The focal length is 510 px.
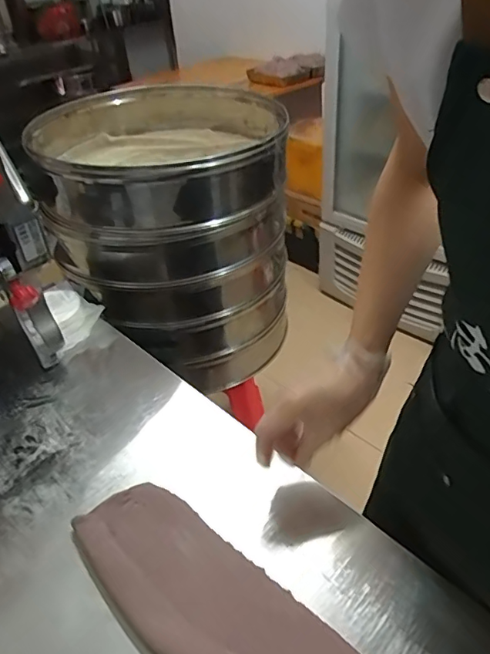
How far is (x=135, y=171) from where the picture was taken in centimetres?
83.4

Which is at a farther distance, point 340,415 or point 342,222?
point 342,222

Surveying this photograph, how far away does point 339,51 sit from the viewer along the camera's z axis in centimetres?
157.0

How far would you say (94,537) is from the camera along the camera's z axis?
518 mm

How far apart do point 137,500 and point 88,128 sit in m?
0.907

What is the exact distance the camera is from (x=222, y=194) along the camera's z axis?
0.922 m

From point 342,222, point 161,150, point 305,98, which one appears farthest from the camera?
point 305,98

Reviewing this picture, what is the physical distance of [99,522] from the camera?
0.530 meters

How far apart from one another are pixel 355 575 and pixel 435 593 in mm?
72

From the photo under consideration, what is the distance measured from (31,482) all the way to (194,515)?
20.4cm

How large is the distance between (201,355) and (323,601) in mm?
623

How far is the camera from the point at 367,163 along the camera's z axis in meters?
1.859

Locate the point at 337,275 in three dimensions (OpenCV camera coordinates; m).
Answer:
(0.365, -0.205, 1.993)

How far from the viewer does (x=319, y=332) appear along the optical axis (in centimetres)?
220.7

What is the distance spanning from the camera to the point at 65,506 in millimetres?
560

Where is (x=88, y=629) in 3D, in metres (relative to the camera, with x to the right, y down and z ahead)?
(-0.137, 0.265, 0.452)

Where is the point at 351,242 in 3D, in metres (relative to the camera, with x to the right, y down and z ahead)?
(0.402, -0.319, 1.892)

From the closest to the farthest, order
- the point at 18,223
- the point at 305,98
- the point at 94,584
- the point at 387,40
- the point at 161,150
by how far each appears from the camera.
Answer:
the point at 387,40 < the point at 94,584 < the point at 18,223 < the point at 161,150 < the point at 305,98

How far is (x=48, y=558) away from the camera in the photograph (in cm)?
51.4

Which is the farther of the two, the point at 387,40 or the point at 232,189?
the point at 232,189

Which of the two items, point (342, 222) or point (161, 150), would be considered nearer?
point (161, 150)

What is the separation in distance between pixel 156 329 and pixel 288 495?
1.769 feet
